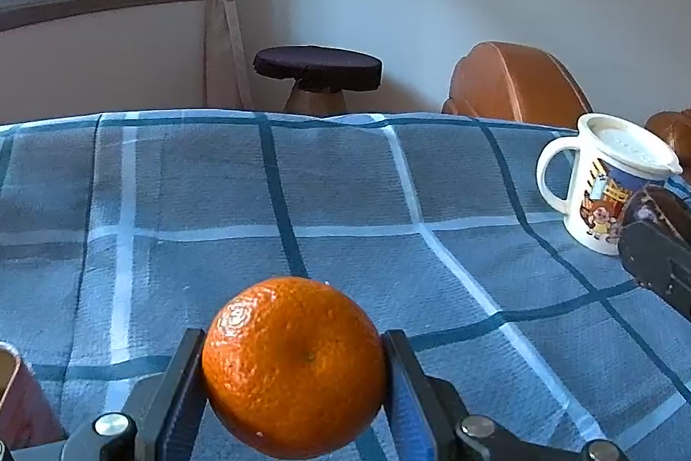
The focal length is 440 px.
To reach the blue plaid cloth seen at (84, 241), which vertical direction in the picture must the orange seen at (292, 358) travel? Up
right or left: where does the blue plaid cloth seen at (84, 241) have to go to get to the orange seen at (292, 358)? Right
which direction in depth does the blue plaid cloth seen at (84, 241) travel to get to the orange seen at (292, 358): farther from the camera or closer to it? Closer
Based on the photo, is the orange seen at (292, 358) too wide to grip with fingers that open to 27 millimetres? Yes
